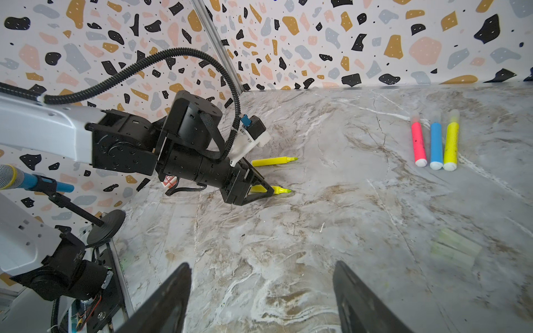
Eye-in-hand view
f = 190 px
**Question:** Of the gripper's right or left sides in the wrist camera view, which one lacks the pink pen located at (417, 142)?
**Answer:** left

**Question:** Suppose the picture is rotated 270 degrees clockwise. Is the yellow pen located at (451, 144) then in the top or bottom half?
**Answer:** top

